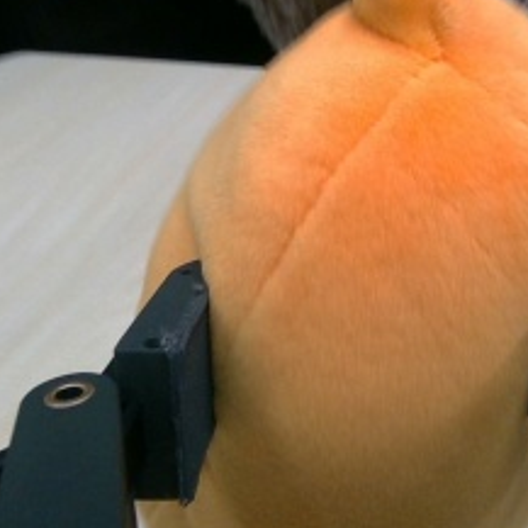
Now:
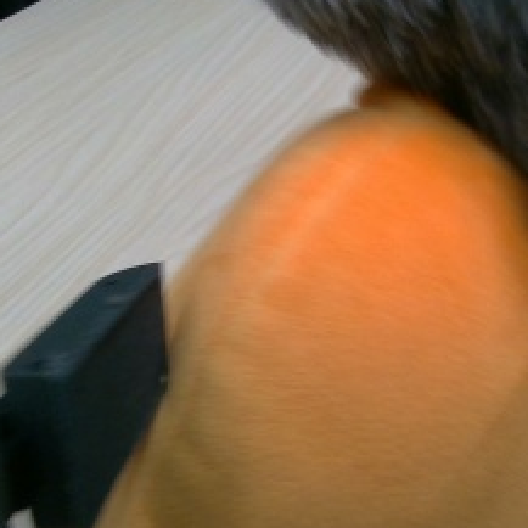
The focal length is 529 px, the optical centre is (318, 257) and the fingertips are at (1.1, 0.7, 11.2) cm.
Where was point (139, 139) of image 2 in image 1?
[75, 203]
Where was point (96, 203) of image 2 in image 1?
[31, 266]
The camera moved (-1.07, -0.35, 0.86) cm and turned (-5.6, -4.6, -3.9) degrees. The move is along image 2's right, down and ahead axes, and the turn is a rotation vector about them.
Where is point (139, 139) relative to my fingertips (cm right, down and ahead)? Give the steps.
In image 1: (75, 203)
Lens distortion: small, but the parallax is too slight for a reliable depth
Estimated depth ≈ 32.7 cm
Right of the camera = (x - centre x) * depth / focal length = (139 - 318) * 32.7 / 529 = -11.1 cm
Down from the camera = (y - centre y) * depth / focal length = (139 - 257) * 32.7 / 529 = -7.3 cm
From the fingertips = (right, down, depth) - fingertips = (-11.1, -7.3, 32.7) - (1.1, 0.7, 11.2) = (-12.2, -8.0, 21.5) cm
Would closing now pinch that exact spot? no
